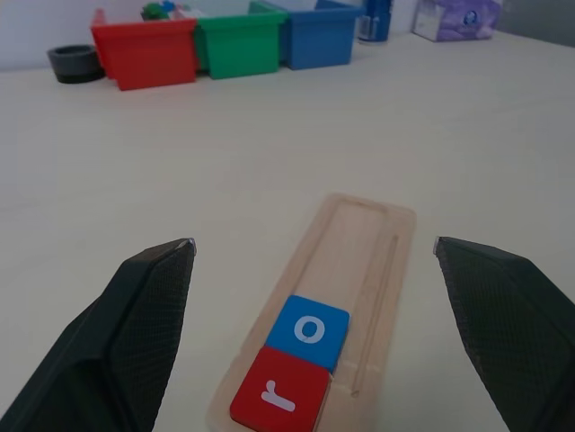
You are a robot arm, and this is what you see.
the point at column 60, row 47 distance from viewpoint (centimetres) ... 50.4
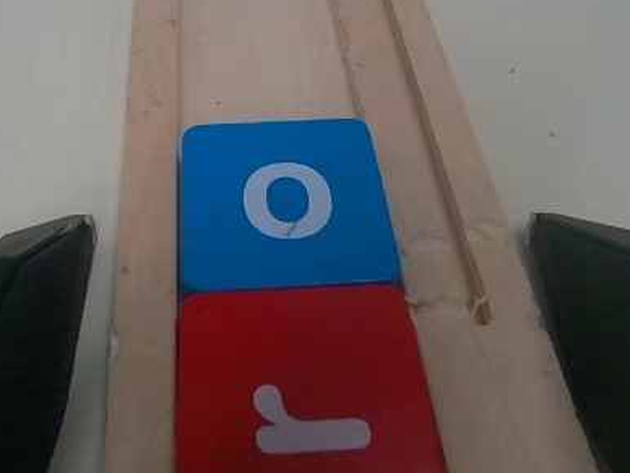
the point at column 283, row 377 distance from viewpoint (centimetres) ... 8.3
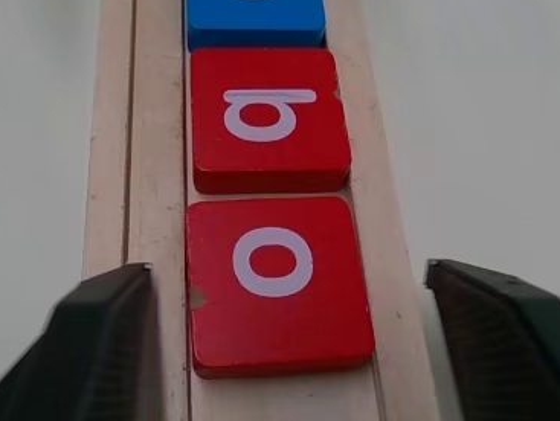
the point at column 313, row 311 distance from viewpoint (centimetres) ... 10.5
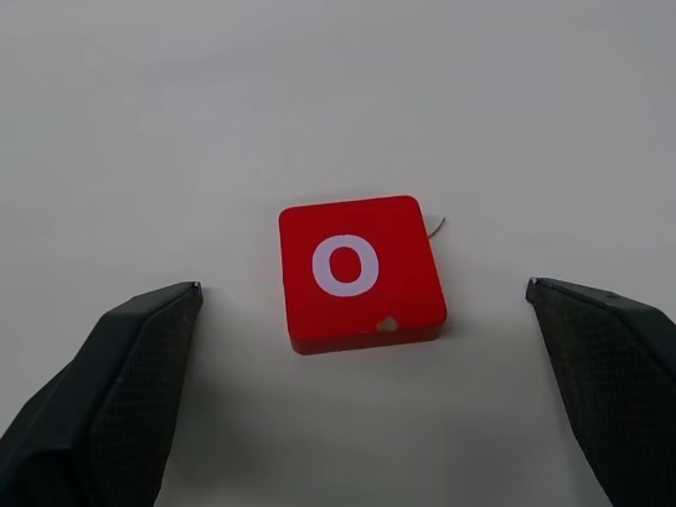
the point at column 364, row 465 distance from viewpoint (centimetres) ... 9.6
